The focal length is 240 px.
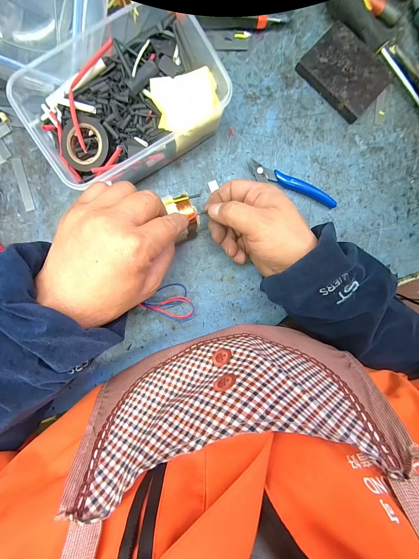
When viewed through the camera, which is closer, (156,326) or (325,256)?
(325,256)

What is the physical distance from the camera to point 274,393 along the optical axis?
16.1 cm

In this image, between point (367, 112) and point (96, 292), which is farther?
point (367, 112)

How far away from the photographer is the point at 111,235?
0.174 metres

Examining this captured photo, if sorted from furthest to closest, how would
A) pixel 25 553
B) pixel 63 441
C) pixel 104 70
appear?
pixel 104 70 > pixel 63 441 > pixel 25 553

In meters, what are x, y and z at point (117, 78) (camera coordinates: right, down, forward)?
(-0.101, -0.223, 0.271)

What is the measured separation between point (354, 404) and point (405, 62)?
1.420ft

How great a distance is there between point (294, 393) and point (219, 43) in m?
0.414

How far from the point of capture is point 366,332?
25.5 cm

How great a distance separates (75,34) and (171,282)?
11.59 inches

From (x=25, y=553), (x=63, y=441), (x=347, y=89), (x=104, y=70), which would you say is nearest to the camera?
(x=25, y=553)

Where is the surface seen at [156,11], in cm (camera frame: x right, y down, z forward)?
(-6.5, -32.7, 29.9)

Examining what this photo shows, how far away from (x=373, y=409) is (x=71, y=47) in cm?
45.8

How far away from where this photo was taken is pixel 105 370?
1.042ft

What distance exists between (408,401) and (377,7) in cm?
47.1

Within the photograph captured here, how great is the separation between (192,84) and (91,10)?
13.7 centimetres

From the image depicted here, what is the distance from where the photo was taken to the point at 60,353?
7.23 inches

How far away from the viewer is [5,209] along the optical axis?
1.005 ft

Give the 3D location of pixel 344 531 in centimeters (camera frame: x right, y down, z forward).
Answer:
(6.8, 12.7, 12.3)

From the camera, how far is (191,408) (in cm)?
16.8

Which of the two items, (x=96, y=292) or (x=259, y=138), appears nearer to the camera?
(x=96, y=292)

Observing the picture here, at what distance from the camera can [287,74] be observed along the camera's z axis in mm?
324

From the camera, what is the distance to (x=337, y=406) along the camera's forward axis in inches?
7.06
